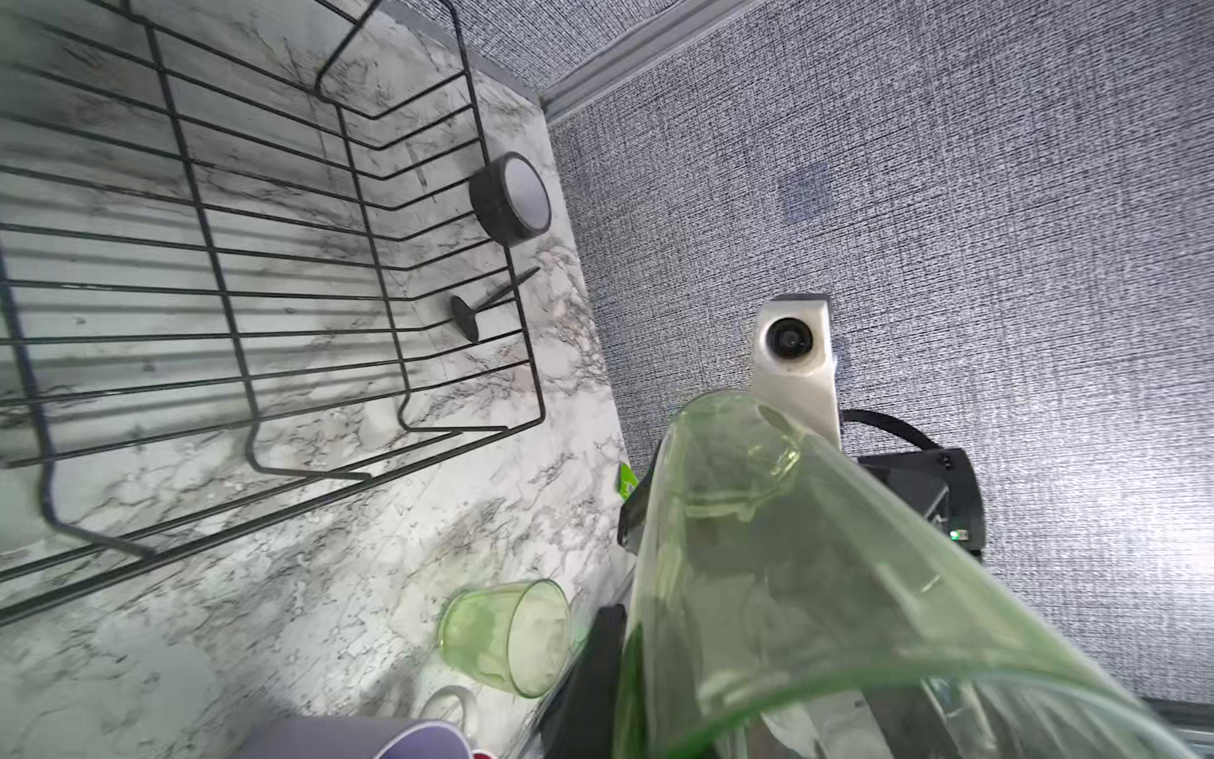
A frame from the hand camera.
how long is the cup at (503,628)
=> I'd put the cup at (503,628) at 10.9 centimeters.
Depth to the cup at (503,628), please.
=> The cup at (503,628) sits about 32.6 centimeters away.
